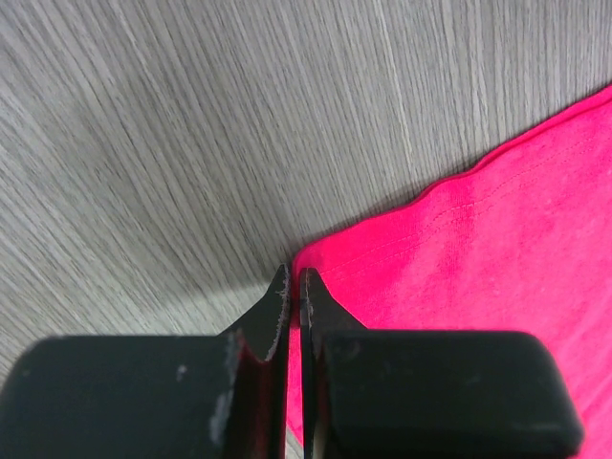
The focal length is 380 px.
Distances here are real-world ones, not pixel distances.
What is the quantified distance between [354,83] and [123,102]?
0.07 m

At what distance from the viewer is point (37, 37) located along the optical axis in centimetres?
9.9

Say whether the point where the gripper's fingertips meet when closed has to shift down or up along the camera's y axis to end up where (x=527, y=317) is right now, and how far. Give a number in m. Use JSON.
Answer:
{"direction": "down", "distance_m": 0.031}

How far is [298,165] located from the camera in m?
0.14

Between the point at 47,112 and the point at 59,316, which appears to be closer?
the point at 47,112

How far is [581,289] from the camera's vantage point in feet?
0.71

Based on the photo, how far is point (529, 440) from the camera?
2.9cm

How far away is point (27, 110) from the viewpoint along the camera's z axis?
0.341 ft

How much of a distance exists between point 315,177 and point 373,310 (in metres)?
0.07

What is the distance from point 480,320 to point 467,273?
0.04 meters

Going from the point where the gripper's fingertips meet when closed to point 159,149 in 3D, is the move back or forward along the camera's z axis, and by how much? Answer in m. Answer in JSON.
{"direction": "back", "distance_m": 0.030}

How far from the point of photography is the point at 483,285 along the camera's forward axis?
0.615ft

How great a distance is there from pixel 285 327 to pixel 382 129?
0.09 meters

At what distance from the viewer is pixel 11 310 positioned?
0.401 feet

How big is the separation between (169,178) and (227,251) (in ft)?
0.11

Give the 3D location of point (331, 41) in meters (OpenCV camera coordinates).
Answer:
(0.008, -0.063, 0.124)

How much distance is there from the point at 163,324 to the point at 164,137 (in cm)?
7.0

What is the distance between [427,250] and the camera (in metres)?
0.17

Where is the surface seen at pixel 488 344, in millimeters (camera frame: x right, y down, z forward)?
(17, 10, 34)

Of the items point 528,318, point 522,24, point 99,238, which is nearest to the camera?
point 99,238

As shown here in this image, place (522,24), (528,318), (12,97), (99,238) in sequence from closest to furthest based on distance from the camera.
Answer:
(12,97)
(99,238)
(522,24)
(528,318)

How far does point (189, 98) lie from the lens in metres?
0.12

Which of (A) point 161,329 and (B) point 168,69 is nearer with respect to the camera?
(B) point 168,69

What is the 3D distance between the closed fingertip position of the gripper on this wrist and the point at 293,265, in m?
0.005

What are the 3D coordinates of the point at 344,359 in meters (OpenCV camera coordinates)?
(0.003, 0.011, 0.034)

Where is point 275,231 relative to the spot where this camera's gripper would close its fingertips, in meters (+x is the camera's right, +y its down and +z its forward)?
(-0.008, -0.018, -0.006)

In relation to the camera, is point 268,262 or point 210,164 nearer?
point 210,164
